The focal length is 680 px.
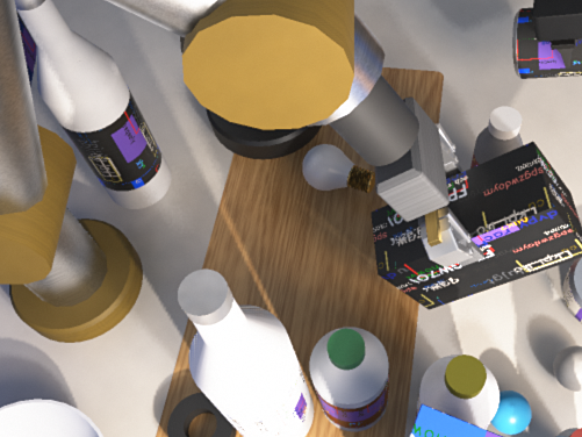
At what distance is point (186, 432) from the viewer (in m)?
0.658

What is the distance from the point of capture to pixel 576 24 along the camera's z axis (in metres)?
0.603

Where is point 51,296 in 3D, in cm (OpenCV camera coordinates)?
(-23.7, 7.8, 69.2)

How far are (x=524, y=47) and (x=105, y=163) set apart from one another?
0.451 m

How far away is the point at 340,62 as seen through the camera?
1.280ft

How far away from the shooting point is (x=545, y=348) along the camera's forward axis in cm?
66.2

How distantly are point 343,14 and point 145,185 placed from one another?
432 millimetres

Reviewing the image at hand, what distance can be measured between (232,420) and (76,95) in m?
0.324

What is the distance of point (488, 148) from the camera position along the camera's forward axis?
0.654 metres

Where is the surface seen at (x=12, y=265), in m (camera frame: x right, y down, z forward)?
(-0.234, 0.040, 0.587)

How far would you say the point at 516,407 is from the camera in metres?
0.600

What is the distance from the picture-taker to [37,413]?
0.662 m

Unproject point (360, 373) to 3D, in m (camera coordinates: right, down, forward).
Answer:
(0.056, 0.125, 0.542)

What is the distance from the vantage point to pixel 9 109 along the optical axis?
456mm

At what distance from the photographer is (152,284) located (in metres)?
0.752
